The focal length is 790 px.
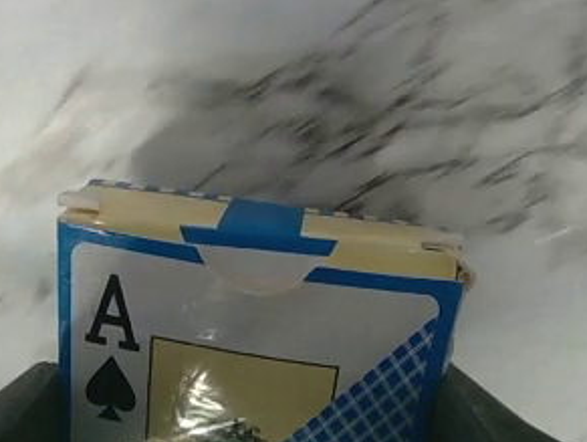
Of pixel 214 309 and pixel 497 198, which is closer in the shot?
pixel 214 309

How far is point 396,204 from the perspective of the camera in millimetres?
154

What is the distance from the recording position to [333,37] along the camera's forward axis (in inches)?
5.71

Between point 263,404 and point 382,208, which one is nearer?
point 263,404

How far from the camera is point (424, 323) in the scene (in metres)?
0.12

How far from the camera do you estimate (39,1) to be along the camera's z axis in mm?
146

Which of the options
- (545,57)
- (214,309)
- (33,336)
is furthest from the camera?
(33,336)

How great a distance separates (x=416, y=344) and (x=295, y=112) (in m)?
0.05

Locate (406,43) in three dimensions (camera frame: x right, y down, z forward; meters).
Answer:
(0.020, -0.032, 0.145)

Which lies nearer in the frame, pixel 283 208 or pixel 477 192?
pixel 283 208

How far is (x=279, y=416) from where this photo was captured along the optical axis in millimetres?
130

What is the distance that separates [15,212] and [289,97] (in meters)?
0.06

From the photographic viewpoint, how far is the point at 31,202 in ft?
0.52

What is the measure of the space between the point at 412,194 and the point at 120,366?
64mm

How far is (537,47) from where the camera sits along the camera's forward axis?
0.14m

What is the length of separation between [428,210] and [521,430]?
5.8 centimetres

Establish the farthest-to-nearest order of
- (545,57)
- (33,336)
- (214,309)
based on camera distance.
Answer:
(33,336) > (545,57) > (214,309)

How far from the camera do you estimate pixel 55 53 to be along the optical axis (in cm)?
14.9

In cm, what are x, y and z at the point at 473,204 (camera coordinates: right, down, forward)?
(3.4, -0.3, 15.3)

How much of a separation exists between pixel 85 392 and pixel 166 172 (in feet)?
0.15

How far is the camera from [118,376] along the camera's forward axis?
130mm

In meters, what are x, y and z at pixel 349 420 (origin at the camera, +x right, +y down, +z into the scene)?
(0.009, 0.033, 0.130)
